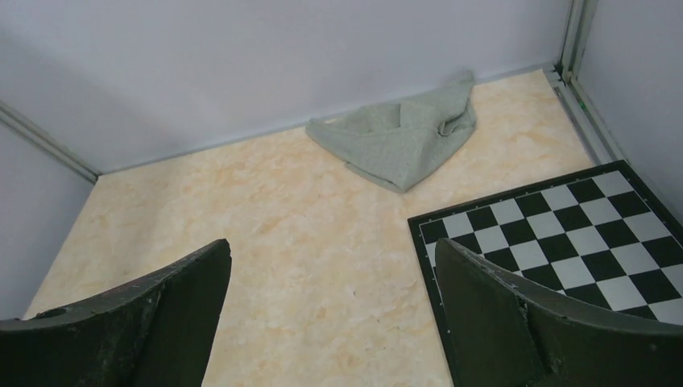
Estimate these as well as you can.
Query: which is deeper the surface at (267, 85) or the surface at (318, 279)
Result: the surface at (267, 85)
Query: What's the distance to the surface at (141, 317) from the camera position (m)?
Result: 0.079 m
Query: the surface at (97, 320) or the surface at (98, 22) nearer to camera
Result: the surface at (97, 320)
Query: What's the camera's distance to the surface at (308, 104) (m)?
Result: 0.782 m
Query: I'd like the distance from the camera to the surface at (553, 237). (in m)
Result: 0.459 m
